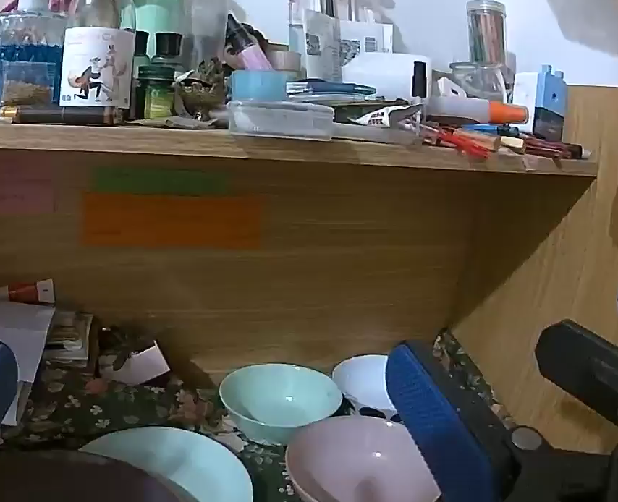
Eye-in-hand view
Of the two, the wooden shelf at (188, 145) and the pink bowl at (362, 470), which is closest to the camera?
The wooden shelf.

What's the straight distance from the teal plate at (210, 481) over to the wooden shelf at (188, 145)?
33.1 cm.

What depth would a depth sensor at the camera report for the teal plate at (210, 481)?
39.7 cm.

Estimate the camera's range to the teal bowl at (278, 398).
55.4 cm.

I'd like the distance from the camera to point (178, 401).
45.6 cm.

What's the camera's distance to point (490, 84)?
44.4 cm.

